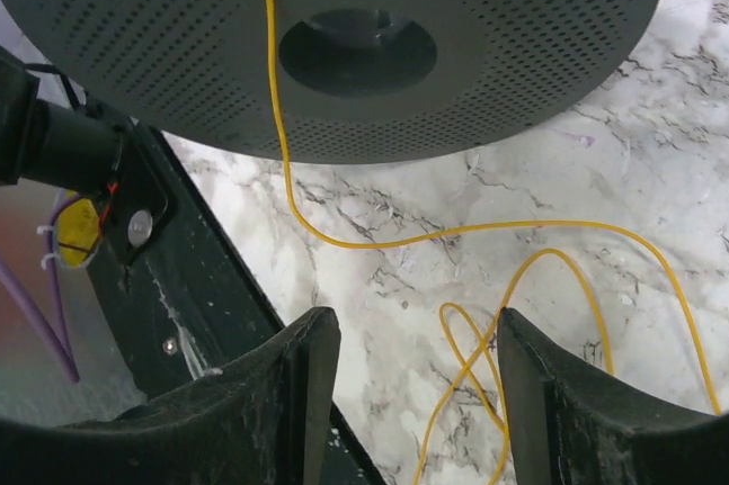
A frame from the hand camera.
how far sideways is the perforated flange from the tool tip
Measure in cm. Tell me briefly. 7.6 cm to the left, roughly.
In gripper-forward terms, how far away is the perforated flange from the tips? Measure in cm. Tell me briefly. Around 6.1 cm to go.
